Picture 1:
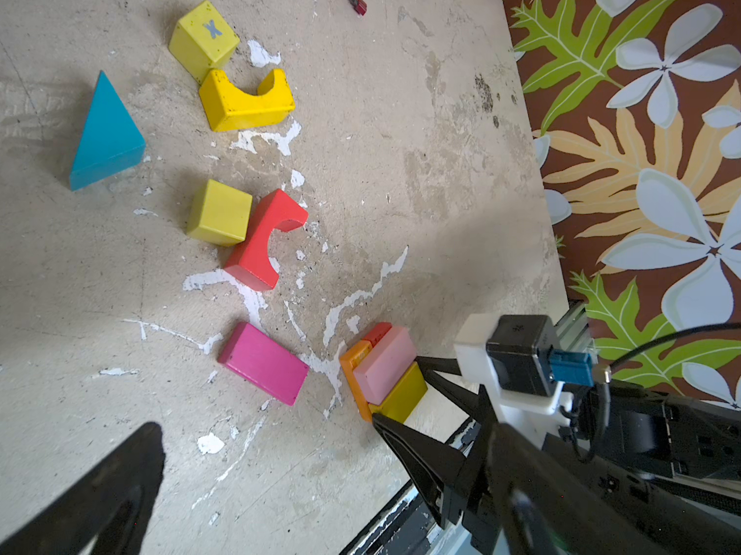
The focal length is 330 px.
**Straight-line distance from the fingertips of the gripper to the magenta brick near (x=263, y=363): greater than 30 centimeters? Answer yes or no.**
No.

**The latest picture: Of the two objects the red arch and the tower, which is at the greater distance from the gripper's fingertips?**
The tower.

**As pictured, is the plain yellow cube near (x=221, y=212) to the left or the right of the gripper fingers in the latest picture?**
Left.

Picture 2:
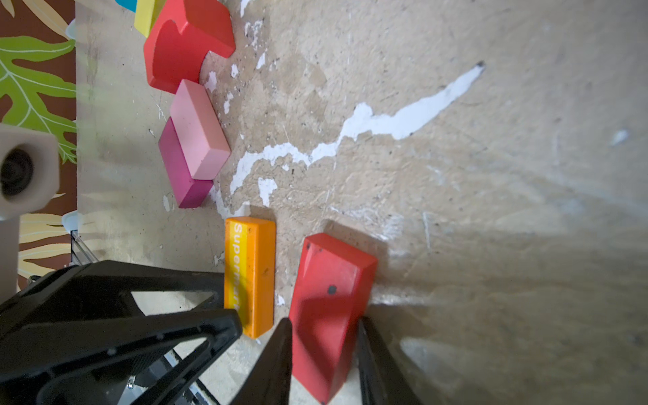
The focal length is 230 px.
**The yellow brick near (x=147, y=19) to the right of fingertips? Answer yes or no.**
No.

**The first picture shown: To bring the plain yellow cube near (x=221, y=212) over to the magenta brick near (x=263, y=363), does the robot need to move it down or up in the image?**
Down.

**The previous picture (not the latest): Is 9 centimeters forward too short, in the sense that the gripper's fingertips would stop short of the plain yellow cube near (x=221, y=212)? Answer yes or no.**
Yes.

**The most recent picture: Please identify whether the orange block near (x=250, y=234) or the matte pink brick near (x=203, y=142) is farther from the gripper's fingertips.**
The matte pink brick.

